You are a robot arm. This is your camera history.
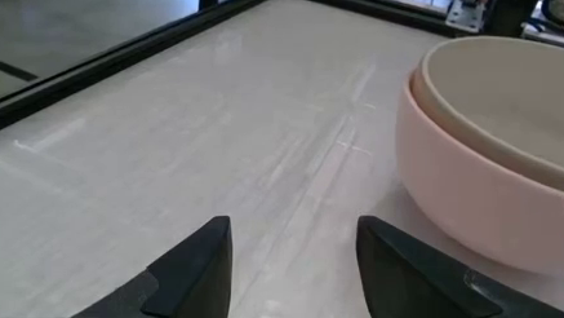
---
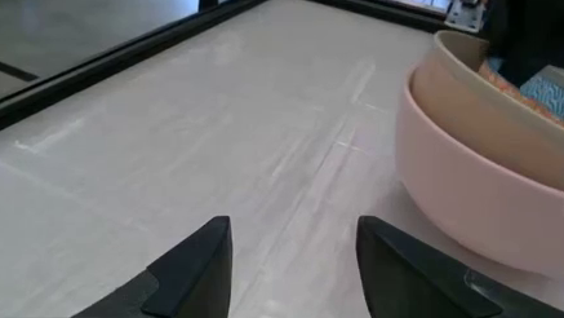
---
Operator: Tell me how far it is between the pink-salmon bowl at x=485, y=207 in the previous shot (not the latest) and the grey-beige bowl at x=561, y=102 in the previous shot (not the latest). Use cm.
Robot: ~14.5 cm.
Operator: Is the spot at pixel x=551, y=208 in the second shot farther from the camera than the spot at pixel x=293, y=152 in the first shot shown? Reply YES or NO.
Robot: NO.
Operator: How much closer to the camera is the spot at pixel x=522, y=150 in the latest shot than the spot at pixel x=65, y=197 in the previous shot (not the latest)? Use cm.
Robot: 6.7 cm.
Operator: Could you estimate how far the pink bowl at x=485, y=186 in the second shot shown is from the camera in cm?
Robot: ~21.9 cm.
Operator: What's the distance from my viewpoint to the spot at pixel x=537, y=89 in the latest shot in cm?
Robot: ~29.3 cm.
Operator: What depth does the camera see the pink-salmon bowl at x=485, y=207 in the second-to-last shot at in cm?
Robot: ~22.5 cm.
